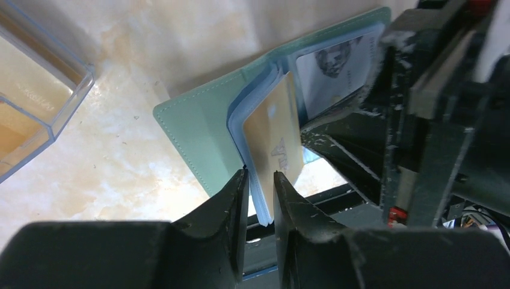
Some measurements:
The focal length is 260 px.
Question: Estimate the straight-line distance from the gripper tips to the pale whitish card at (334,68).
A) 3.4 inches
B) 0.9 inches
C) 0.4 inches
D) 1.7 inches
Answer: A

